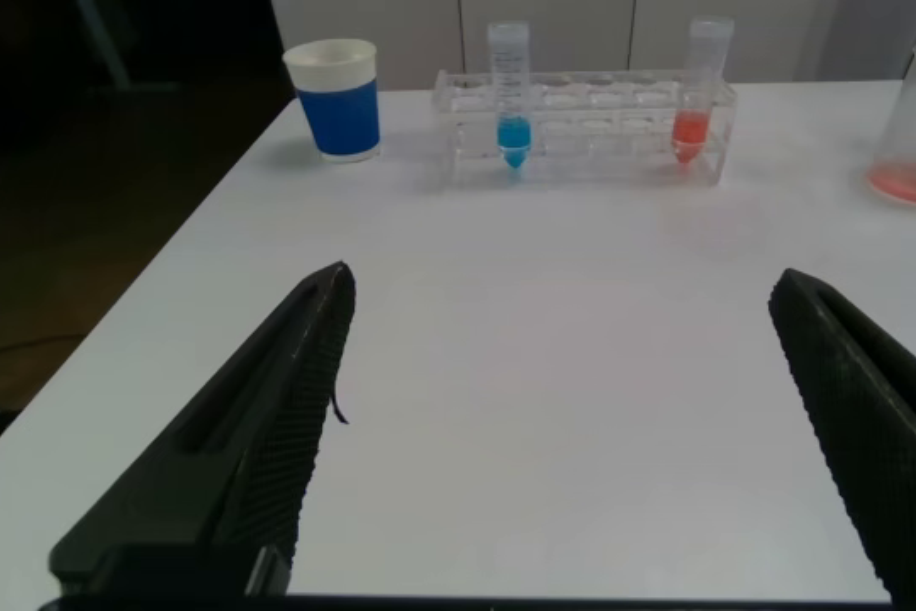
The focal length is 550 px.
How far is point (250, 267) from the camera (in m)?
0.39
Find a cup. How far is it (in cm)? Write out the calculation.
Pixel: (335, 82)
Edge pixels: (329, 39), (334, 161)
Span in pixels = sqrt((334 - 329)^2 + (161 - 39)^2) = 122 px
Real span ≈ 10.8 cm
Depth = focal length * real span / span in pixels = 550 * 10.8 / 122 = 48.7 cm
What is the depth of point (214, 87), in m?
2.90
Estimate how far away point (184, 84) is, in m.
2.95
